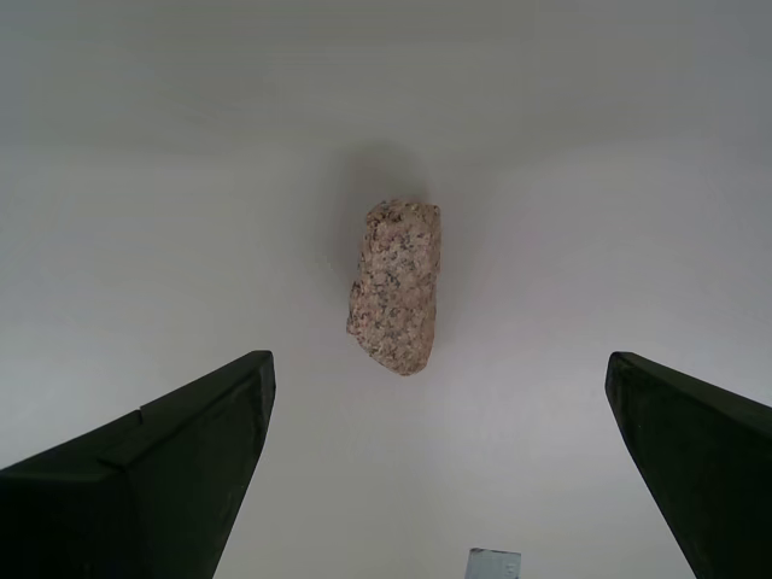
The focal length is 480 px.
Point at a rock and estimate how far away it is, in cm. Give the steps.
Position in the image: (392, 304)
Endpoints: (387, 367), (401, 201)
Size in pixels = sqrt((401 - 387)**2 + (367 - 201)**2) = 167 px
True size ~ 5.8 cm
Distance = focal length * true size / size in pixels = 480 * 5.8 / 167 = 16.7 cm
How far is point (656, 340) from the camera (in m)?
0.190
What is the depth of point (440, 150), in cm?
17.9
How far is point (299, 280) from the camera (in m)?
0.194
